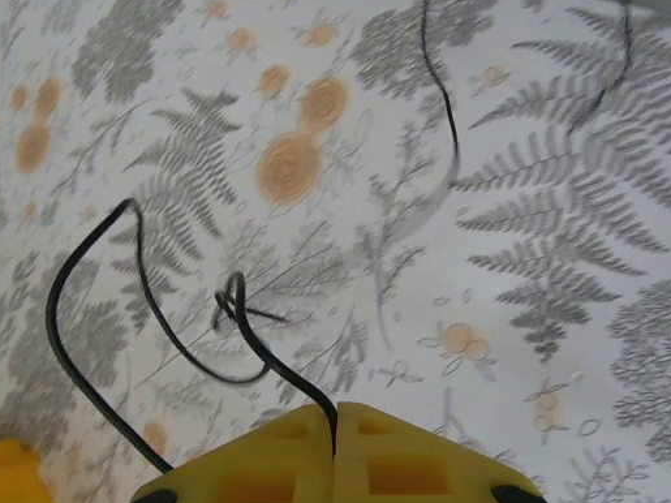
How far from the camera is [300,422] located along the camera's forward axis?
0.083 metres

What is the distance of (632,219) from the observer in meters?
0.208

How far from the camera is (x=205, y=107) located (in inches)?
12.51

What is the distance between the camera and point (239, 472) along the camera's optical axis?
2.82 inches

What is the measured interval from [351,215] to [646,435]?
0.157 metres

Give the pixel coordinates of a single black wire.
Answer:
[52, 301]

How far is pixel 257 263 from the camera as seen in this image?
0.283 metres

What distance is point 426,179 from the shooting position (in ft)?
0.815

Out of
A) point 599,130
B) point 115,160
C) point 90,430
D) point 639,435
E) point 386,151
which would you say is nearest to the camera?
point 639,435

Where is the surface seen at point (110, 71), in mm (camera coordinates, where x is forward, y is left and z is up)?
(363, 165, 132)

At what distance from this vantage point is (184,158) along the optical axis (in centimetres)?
31.9

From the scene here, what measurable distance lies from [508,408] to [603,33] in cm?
17.0

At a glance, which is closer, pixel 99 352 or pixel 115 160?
pixel 99 352

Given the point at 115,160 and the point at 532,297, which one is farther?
the point at 115,160

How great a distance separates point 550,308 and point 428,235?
6.3cm

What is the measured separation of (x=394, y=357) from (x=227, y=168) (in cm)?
14.8

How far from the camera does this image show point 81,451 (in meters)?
0.317

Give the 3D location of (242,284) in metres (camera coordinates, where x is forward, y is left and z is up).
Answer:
(0.280, 0.051, -0.018)
